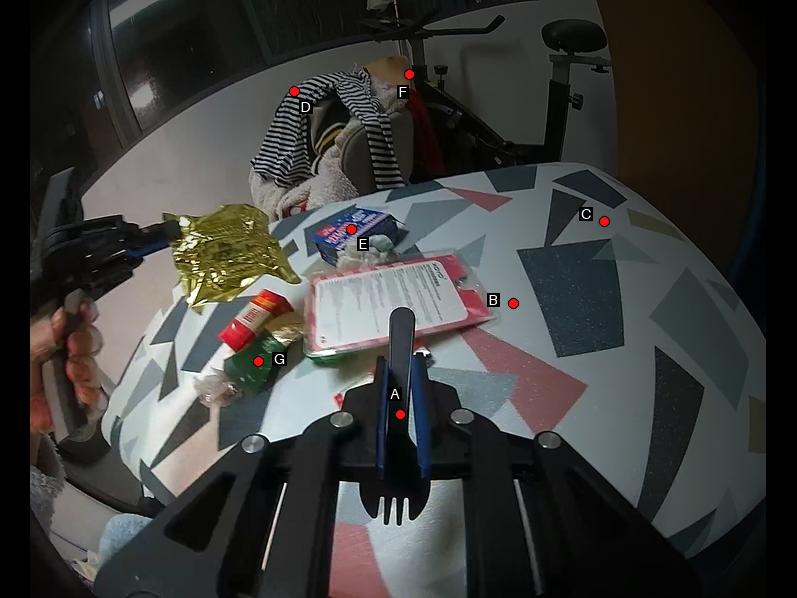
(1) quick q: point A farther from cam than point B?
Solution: nope
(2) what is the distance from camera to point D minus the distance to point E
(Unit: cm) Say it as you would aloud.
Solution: thirty-eight centimetres
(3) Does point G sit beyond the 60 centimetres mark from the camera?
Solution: nope
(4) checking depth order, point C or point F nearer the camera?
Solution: point C
